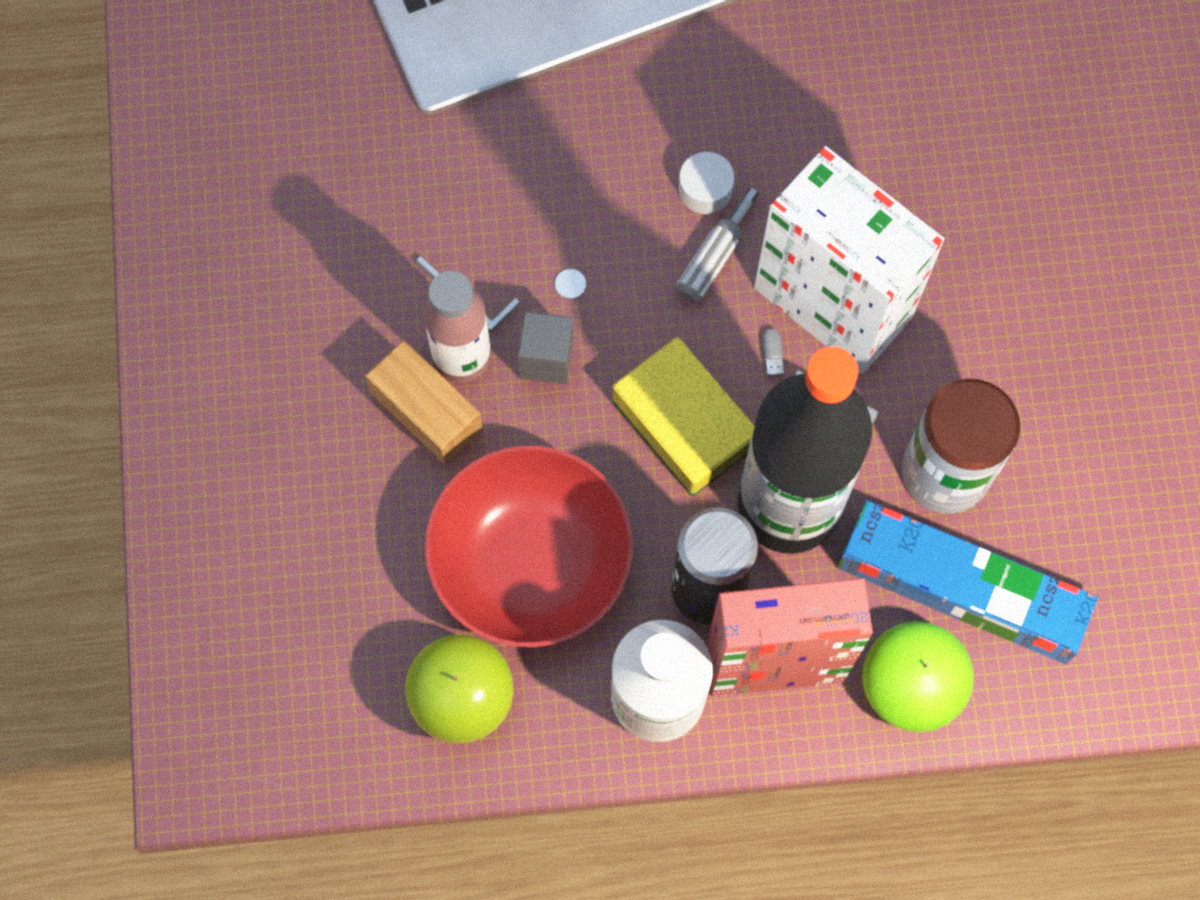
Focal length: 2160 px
Operator: Camera-to-coin seen at 570,283 range in m?
Robot: about 1.63 m
Operator: Using depth, how far is the spot at 715,423 from the coin seen at 570,283 in m?
Robot: about 0.17 m
Operator: In this picture, how far from the camera is the box seen at 845,258 in m?
Robot: about 1.47 m
Operator: Give the depth of the spot at 798,667 relative to the camera. Use m.
Robot: about 1.47 m
Operator: please estimate depth for the spot at 715,423
Use m.
Robot: about 1.56 m
Operator: How far does the spot at 989,635 lie from the point of view of this shot in m?
Robot: about 1.56 m
Operator: Distance from camera to the sponge seen at 684,416: does it exceed 0.9 m?
Robot: yep
Operator: Say whether the can seen at 960,445 is located less than 3 m from the camera that shot this.
Robot: yep
